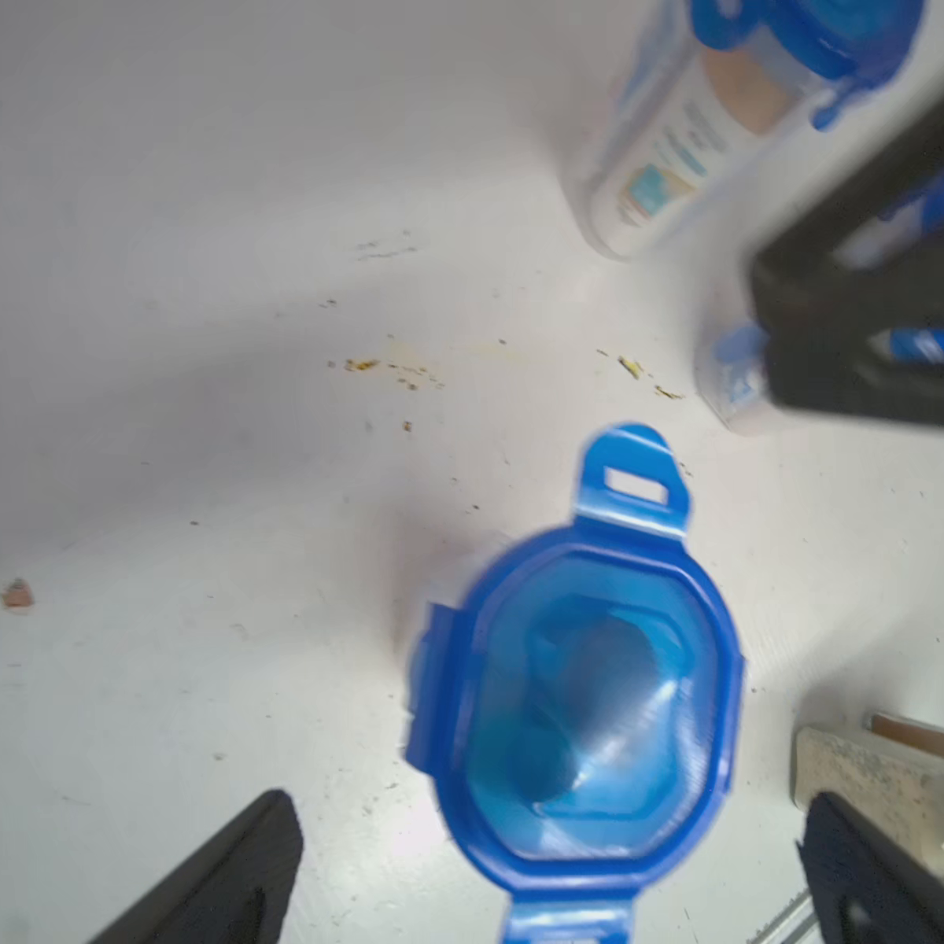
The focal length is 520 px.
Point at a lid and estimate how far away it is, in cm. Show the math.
Pixel: (614, 794)
Edges: (406, 757), (737, 643)
Apparent size = √((737 − 406)² + (757 − 643)²) = 350 px
Real size ≈ 8.9 cm
Distance from the camera = focal length × real size ÷ apparent size = 520 × 8.9 ÷ 350 = 13.2 cm
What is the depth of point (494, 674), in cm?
12.6
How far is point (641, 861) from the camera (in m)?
0.133
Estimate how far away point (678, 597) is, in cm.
14.0
